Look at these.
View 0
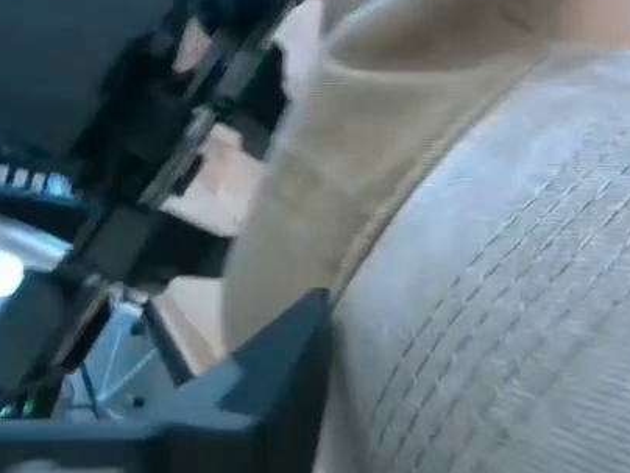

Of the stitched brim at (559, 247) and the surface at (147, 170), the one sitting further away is the surface at (147, 170).
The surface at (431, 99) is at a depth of 13.3 cm.
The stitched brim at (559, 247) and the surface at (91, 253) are 15.3 cm apart.
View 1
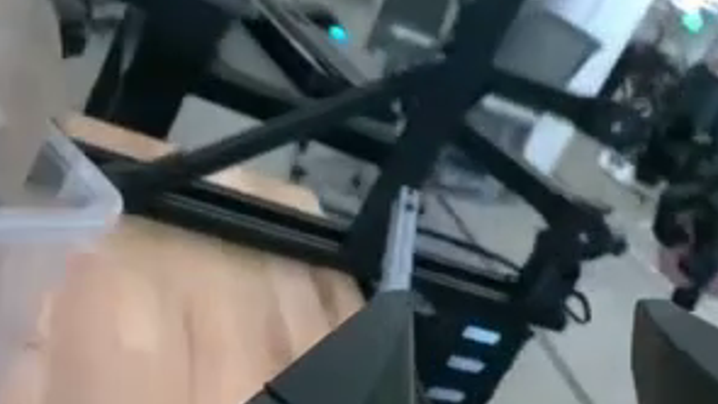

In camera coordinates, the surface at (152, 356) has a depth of 58.7 cm.
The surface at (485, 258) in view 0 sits 9.4 cm from the camera.
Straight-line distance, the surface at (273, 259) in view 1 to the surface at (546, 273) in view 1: 31.0 cm.
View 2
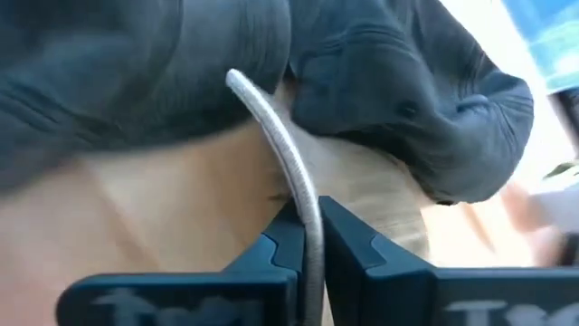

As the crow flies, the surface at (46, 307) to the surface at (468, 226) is 33.6 cm.
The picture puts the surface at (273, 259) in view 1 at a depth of 80.2 cm.
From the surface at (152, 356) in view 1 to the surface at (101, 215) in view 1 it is 22.9 cm.
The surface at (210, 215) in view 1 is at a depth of 76.7 cm.
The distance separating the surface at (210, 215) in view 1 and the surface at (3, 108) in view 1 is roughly 40.6 cm.
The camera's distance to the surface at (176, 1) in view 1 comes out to 97.4 cm.
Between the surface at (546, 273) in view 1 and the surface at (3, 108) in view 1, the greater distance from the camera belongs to the surface at (546, 273) in view 1.
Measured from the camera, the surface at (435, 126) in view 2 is 17.9 cm away.
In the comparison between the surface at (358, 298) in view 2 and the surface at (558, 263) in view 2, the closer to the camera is the surface at (358, 298) in view 2.
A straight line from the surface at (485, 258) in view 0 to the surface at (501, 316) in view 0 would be 1.2 cm long.
